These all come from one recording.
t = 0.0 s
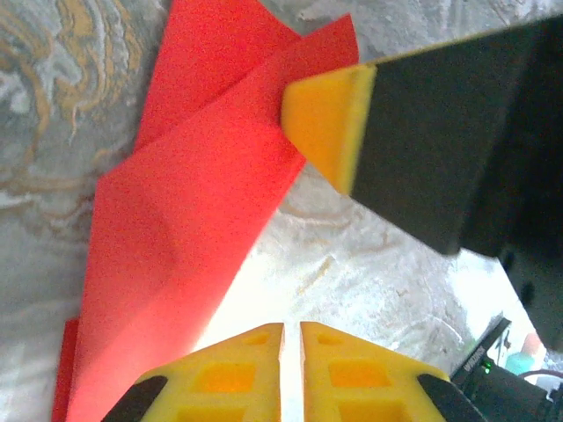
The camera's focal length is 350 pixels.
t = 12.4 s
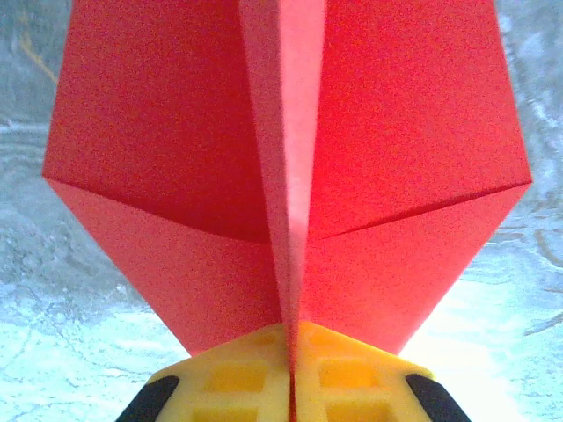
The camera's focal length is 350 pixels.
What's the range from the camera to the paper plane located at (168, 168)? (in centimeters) ~7.3 centimetres
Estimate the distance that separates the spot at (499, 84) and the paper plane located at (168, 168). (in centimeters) ~7.5 centimetres
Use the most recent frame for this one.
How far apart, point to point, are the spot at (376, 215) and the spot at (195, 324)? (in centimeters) ~5.3 centimetres
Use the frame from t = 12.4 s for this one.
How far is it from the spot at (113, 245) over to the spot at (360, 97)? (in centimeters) ~6.4 centimetres
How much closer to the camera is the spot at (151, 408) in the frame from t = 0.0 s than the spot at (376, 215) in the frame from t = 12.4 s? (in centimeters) 2.6 centimetres
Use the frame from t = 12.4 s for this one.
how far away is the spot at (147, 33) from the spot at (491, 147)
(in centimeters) ~7.9 centimetres
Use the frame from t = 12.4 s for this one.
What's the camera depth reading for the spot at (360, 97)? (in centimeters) ~7.2 centimetres
